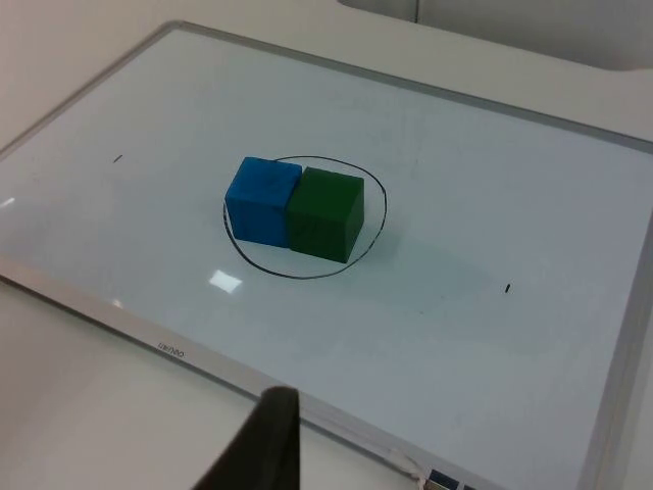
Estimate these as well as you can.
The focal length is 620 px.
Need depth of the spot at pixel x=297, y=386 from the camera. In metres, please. 0.428m.
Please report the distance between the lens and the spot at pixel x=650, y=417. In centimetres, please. 40.9cm.
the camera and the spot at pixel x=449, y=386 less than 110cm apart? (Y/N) Y.
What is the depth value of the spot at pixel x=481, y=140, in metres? 0.593m.
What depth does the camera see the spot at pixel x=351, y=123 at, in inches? 24.4in.
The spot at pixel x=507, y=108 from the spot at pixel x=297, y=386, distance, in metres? 0.367m.
